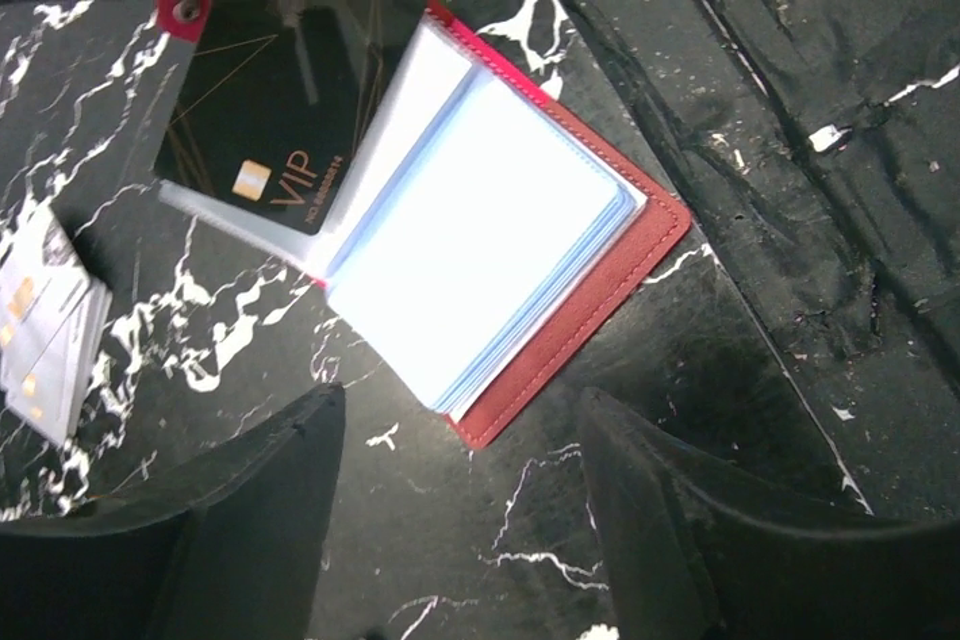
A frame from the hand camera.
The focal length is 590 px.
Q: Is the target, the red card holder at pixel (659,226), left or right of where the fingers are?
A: right
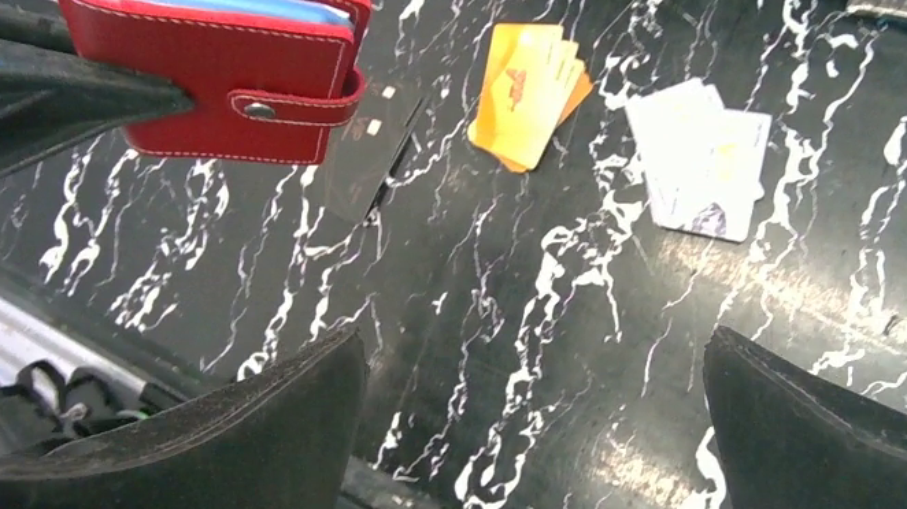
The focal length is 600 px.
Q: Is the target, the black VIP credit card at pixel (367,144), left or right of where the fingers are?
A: left
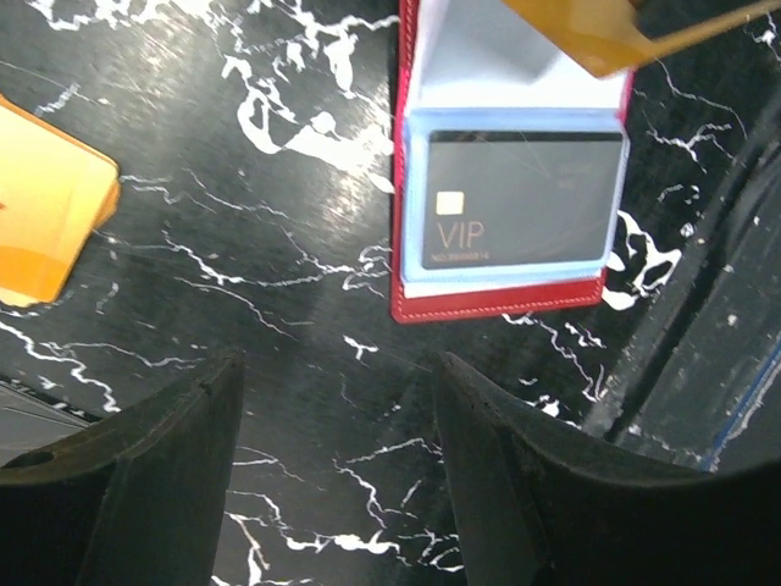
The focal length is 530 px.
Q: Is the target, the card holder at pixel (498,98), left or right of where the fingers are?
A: right
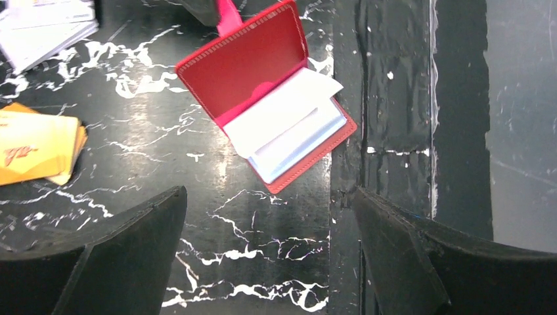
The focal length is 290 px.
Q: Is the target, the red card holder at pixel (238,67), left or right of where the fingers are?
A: left
